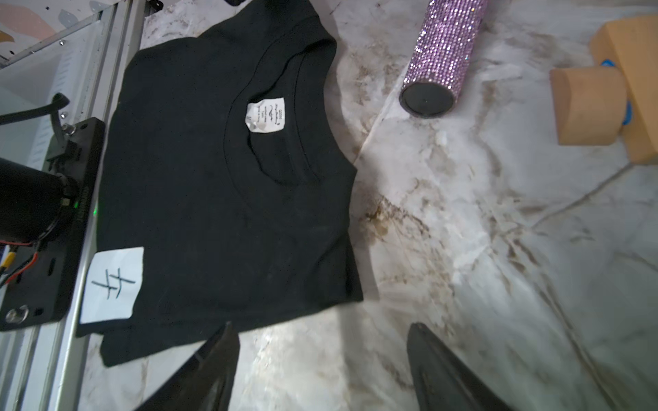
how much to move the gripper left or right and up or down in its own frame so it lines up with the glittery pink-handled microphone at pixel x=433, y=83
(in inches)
You'd move 2.6 inches to the right and 3.4 inches up.
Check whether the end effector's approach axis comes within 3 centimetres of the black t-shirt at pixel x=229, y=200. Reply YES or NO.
NO.
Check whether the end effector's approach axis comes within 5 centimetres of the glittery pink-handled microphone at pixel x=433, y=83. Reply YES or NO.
NO.
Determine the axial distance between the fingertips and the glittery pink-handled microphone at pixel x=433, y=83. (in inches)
Close to 3.7 inches.
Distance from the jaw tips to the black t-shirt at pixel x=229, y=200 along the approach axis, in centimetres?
Looks like 8.9 centimetres.
